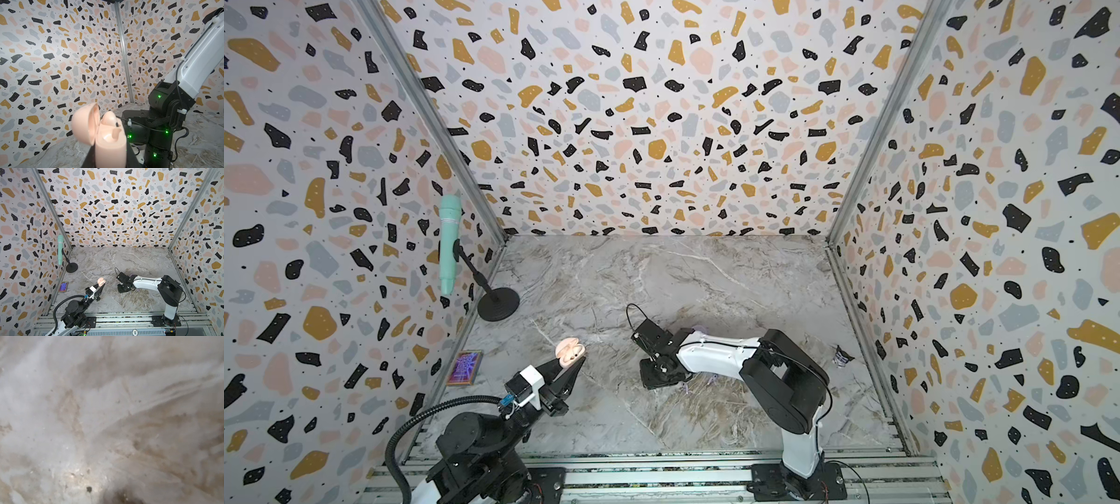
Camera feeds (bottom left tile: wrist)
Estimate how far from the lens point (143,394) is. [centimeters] About 8.0 centimeters from the camera.
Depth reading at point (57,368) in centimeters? That's 8.7 centimeters.
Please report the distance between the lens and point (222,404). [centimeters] About 7.5 centimeters from the camera.
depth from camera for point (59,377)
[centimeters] The depth is 8.7 centimeters.
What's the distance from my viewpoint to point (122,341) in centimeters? It's roughly 8.0 centimeters from the lens.
